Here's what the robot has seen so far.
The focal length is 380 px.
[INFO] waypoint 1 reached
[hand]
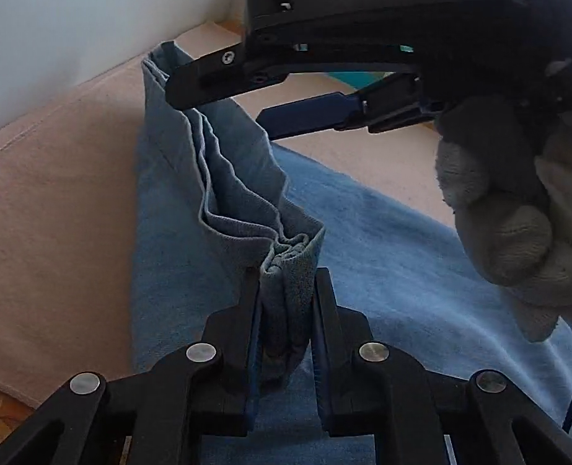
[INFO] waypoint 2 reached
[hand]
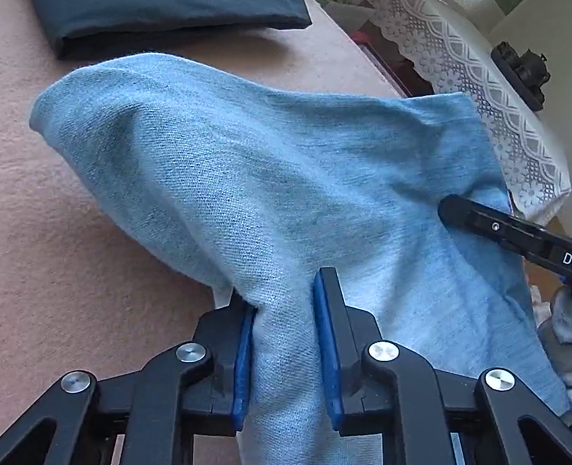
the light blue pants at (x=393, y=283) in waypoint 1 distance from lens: 0.260 meters
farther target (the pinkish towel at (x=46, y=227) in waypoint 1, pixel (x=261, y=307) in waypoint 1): The pinkish towel at (x=46, y=227) in waypoint 1
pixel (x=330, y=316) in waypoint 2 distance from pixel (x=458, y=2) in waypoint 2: 1.381 meters
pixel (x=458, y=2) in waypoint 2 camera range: 1.052 meters
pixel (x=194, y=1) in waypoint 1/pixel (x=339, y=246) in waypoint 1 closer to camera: Pixel (x=339, y=246) in waypoint 1
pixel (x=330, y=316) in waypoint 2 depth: 0.101 meters
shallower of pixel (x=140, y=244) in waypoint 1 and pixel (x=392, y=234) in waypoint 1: Pixel (x=140, y=244) in waypoint 1
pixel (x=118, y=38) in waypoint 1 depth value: 0.287 meters
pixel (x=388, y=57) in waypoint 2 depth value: 0.865 meters
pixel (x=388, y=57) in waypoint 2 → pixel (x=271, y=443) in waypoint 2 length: 0.952 meters
